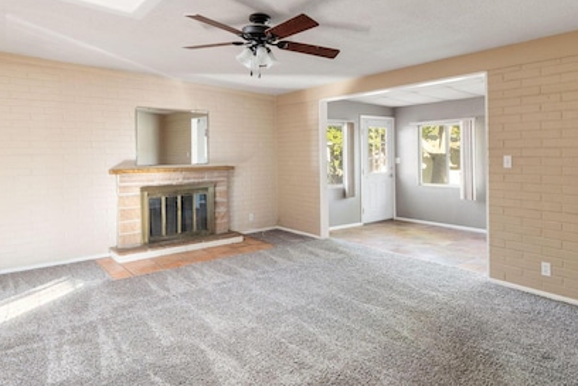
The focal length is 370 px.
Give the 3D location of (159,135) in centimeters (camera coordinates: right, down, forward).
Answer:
(-193, -88, 555)

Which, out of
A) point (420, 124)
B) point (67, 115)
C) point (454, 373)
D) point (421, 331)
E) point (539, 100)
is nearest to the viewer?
point (454, 373)

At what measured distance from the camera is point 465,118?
6513 millimetres

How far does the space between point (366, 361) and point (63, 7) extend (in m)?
3.45

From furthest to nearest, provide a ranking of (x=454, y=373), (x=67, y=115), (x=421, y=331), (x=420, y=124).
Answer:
(x=420, y=124) → (x=67, y=115) → (x=421, y=331) → (x=454, y=373)

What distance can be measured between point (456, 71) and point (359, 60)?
1.12 metres

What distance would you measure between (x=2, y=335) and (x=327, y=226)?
14.1ft

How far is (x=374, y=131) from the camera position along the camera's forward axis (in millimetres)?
7469

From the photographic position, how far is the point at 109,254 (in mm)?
5154

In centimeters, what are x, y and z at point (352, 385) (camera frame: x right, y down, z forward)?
(38, 112, 228)

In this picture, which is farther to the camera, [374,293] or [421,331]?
[374,293]

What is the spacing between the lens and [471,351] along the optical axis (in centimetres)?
262

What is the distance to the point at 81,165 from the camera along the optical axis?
16.1 ft

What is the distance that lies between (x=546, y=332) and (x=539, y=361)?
491 mm

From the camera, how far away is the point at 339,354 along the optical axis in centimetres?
263

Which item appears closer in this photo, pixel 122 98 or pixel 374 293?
pixel 374 293

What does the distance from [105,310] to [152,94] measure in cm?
317

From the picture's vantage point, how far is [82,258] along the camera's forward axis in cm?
499

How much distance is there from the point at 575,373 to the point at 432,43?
9.64 feet

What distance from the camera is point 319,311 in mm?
3328

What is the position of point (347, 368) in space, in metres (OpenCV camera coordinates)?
(0.38, 1.10, 2.46)

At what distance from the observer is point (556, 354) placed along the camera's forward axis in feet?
8.42

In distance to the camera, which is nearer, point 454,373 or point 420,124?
point 454,373
